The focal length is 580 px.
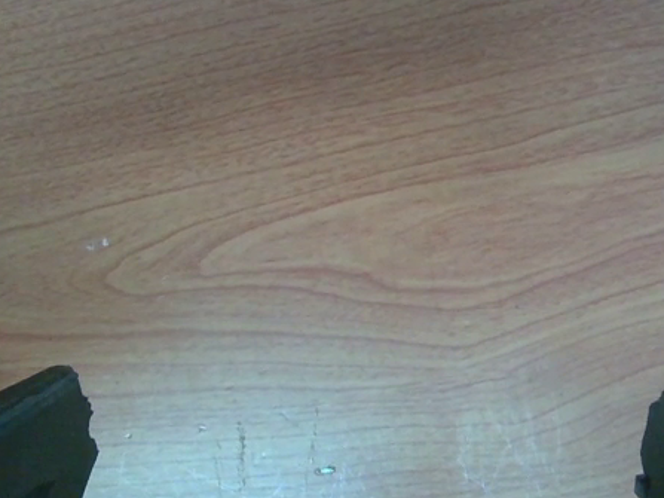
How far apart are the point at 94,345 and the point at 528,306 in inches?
4.72

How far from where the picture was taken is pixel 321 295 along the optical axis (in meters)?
0.159

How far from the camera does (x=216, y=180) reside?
155 millimetres

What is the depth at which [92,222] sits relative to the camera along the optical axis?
0.160 metres

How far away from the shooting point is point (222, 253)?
6.27 inches

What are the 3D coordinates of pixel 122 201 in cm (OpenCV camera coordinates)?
(-5.6, -1.3, 15.8)

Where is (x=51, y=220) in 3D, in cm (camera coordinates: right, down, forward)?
(-7.6, -0.8, 16.1)

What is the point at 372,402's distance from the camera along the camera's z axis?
6.47 inches

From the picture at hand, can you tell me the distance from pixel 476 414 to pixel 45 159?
0.446ft

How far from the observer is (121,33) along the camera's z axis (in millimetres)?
149

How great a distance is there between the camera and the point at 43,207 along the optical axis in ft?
0.527

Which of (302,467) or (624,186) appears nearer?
(624,186)

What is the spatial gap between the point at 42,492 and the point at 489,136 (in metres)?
0.120

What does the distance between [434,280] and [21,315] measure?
0.115 meters

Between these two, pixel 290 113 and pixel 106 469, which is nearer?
pixel 290 113

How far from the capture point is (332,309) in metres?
0.160

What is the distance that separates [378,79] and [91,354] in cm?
10.9

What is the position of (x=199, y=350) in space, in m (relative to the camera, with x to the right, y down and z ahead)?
(-0.036, 0.028, 0.165)

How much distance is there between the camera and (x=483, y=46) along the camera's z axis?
143 millimetres

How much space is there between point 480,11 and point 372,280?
7.5cm
